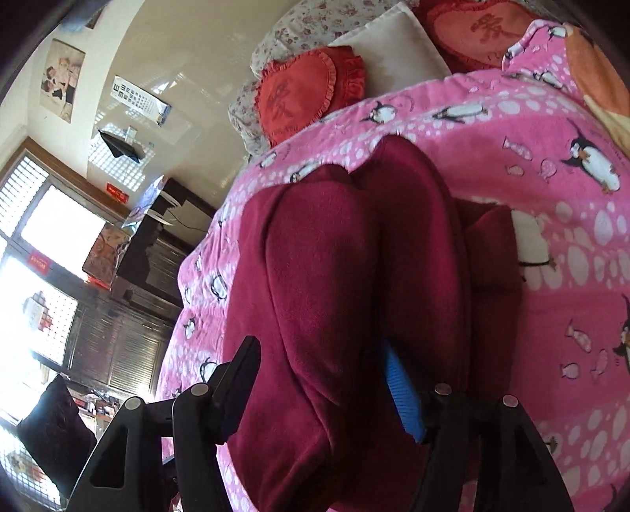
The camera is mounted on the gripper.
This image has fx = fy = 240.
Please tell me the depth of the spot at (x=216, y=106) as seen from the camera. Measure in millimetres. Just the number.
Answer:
986
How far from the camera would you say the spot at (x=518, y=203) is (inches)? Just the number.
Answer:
4.3
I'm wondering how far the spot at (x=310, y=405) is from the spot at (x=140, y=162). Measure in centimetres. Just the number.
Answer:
206.3
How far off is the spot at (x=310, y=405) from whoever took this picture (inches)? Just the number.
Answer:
4.0
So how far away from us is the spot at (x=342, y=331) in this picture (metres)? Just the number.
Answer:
0.102
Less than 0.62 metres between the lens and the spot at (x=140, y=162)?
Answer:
No.
